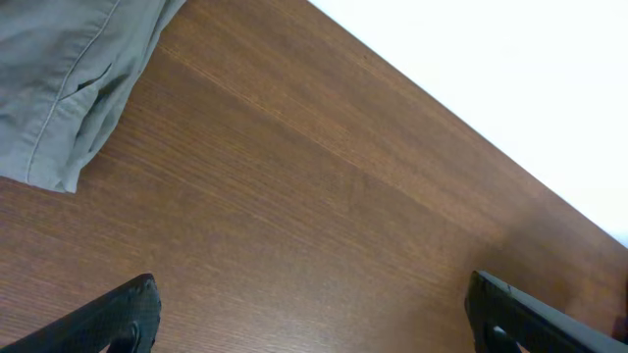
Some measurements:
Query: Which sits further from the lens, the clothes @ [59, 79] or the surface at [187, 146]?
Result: surface at [187, 146]
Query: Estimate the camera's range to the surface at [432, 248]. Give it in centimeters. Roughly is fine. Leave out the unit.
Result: 42
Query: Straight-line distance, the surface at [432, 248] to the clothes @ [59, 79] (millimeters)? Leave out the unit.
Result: 425
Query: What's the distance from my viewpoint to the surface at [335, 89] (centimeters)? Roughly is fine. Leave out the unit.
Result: 38
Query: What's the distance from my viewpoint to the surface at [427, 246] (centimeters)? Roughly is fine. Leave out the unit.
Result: 42
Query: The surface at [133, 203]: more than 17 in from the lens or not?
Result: No
